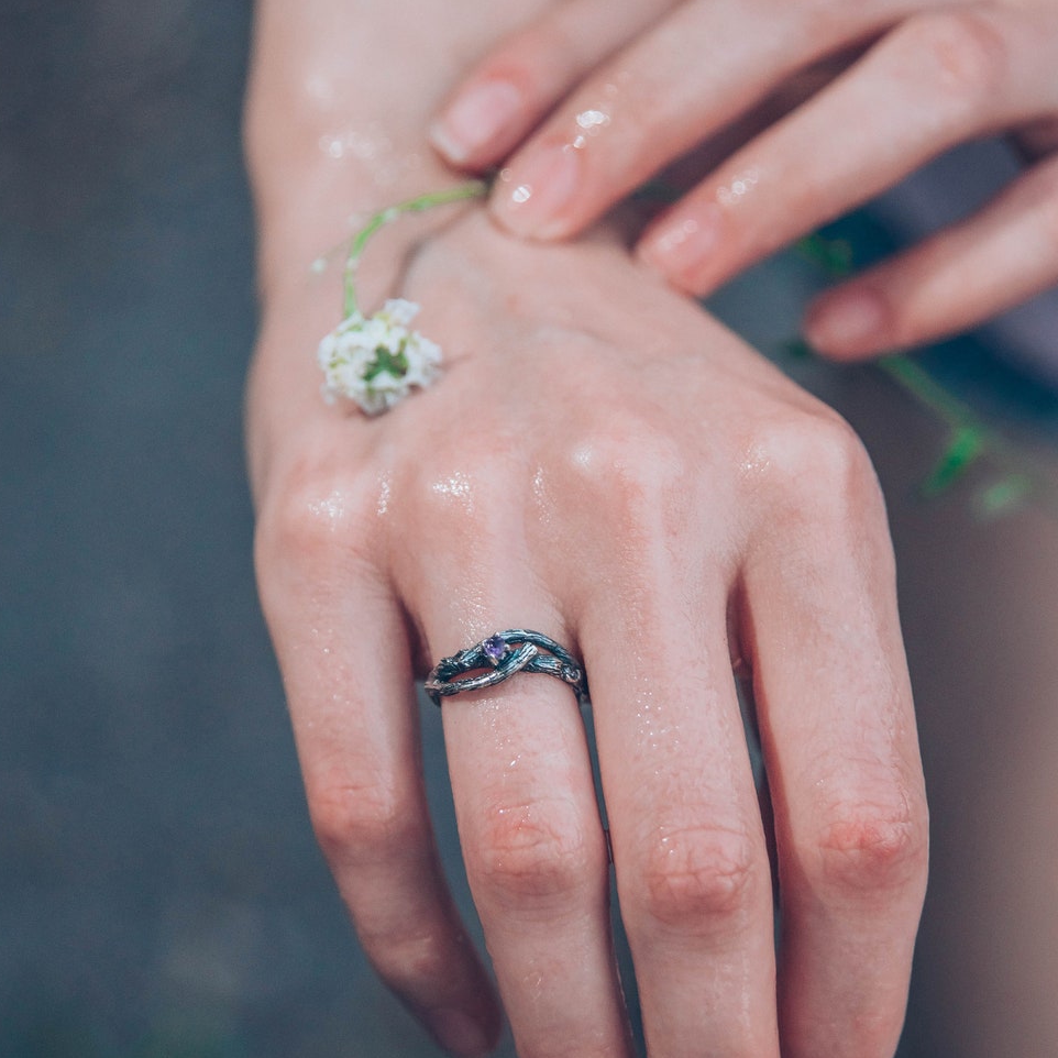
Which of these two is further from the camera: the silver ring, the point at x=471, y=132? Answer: The point at x=471, y=132 is the more distant one.
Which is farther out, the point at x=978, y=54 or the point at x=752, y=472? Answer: The point at x=978, y=54 is further away.
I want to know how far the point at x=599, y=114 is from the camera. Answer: 206mm.
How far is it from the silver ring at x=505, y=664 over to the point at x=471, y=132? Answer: I get 100mm.
